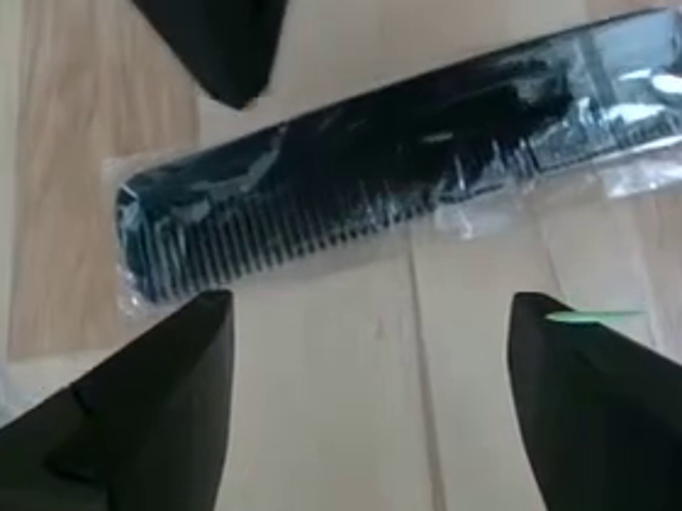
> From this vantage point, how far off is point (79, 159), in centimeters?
18.0 centimeters
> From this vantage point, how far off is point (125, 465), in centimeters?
6.3 centimeters
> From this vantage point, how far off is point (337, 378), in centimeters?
15.8 centimeters
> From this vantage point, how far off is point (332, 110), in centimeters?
17.2 centimeters
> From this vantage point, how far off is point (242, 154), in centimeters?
17.3 centimeters
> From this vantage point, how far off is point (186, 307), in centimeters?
9.9 centimeters
